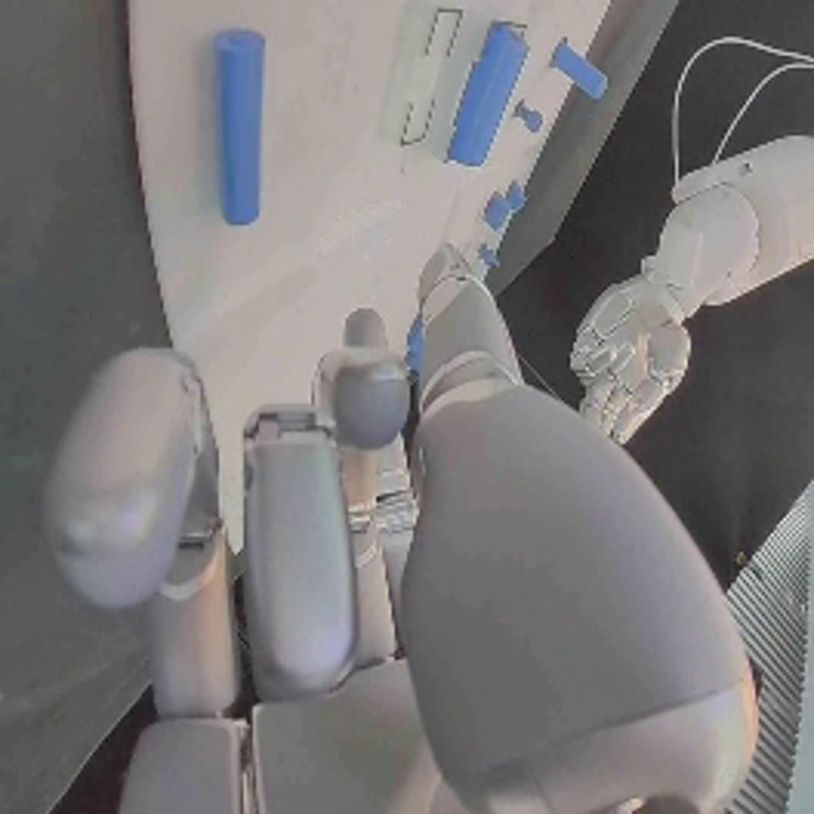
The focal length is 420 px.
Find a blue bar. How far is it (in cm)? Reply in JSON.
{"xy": [235, 53], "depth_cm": 8.5}
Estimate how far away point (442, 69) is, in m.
0.183
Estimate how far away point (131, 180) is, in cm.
9.4
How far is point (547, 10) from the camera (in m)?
0.225
